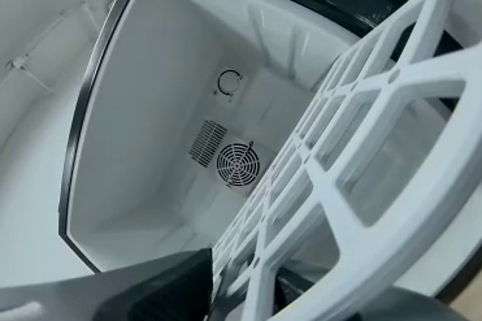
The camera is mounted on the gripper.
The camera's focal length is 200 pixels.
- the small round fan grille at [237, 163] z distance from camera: 0.351m
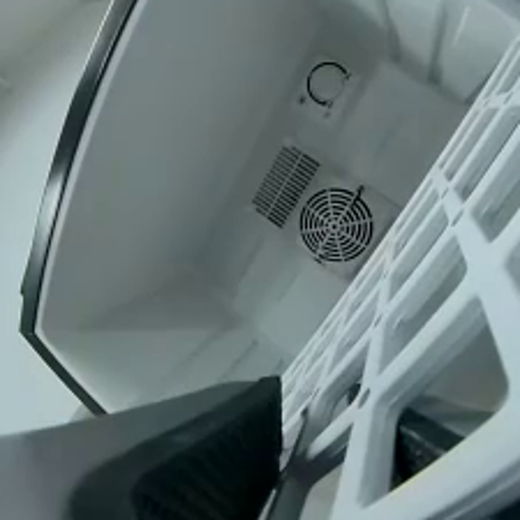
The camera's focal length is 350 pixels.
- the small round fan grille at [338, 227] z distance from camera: 0.361m
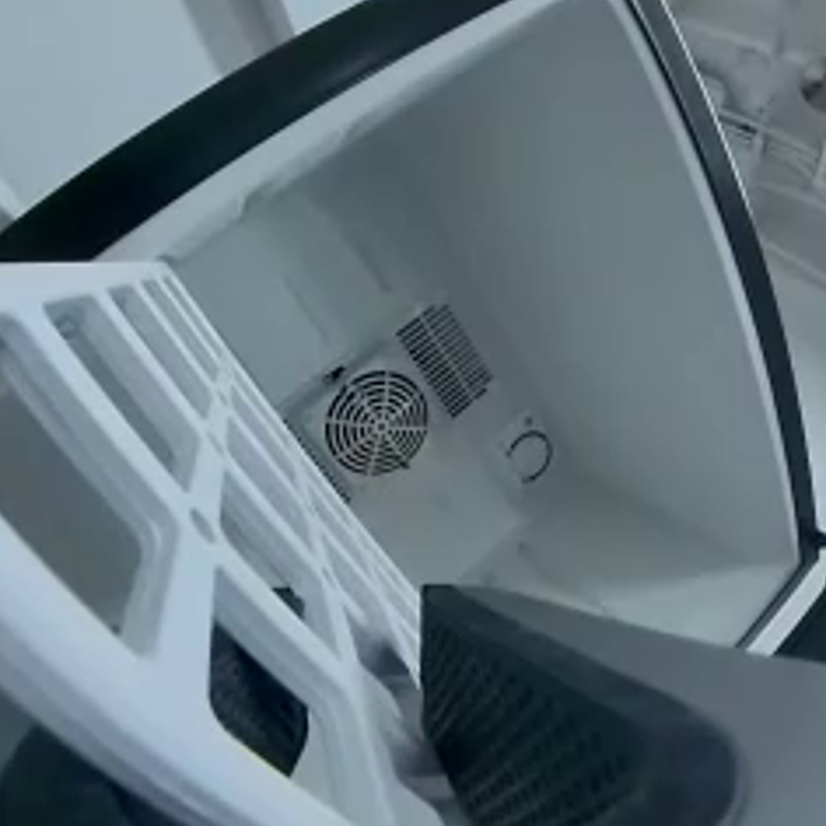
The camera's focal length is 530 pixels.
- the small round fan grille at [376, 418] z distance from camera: 0.377m
